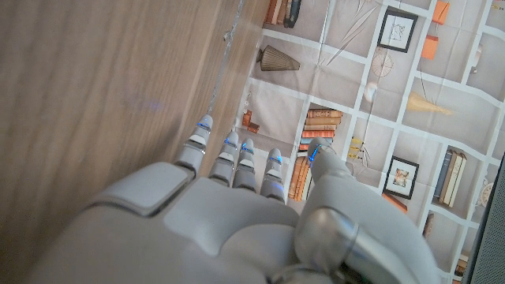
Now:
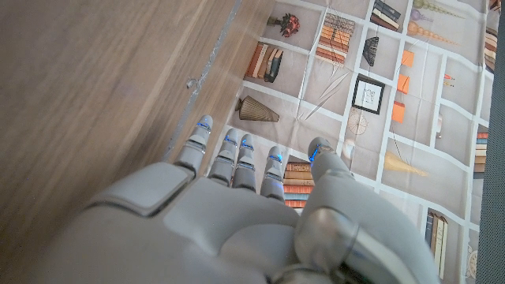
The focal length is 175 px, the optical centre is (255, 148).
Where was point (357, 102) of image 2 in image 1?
[383, 41]
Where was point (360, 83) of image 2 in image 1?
[389, 17]
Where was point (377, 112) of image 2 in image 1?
[405, 50]
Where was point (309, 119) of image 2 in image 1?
[331, 64]
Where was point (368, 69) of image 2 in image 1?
[399, 1]
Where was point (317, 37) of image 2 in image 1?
out of view
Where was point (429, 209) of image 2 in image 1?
[449, 146]
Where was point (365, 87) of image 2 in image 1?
[394, 22]
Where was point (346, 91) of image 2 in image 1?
[371, 29]
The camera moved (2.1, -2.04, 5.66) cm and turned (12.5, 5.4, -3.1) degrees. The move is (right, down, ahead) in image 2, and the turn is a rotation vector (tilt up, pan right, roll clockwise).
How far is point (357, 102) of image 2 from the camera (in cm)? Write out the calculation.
Match in image 1: (383, 41)
Lens distortion: small, but non-square pixels can throw off triangulation
Depth by eye ≈ 57.1 cm
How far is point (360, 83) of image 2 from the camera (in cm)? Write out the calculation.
Match in image 1: (389, 17)
Lens distortion: small, but non-square pixels can throw off triangulation
Depth by eye ≈ 58.4 cm
